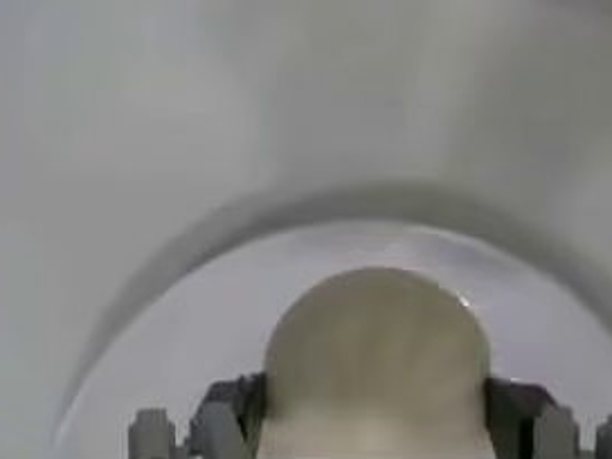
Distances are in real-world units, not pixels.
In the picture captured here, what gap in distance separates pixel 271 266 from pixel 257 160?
59 mm

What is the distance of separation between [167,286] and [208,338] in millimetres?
37

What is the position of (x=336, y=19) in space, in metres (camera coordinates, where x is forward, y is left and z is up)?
(0.387, -0.016, 0.111)

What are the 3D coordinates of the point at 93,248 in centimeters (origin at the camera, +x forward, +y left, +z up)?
(37.9, 10.8, -1.0)

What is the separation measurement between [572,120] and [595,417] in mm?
153

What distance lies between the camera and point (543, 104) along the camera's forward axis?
38.3 centimetres

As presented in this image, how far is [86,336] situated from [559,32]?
292 mm

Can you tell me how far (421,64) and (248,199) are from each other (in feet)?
0.378

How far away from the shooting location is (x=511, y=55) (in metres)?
0.385

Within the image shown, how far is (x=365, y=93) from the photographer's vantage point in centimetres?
38.4

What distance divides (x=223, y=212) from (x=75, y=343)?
9.9 cm

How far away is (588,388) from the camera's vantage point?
1.178 feet

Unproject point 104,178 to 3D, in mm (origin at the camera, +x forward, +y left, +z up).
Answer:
(382, 103, 26)

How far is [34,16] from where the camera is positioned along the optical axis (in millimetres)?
388

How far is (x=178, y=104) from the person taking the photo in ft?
1.260

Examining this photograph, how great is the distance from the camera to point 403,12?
387 mm

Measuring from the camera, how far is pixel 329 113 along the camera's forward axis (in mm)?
384

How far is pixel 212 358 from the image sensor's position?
0.363 metres
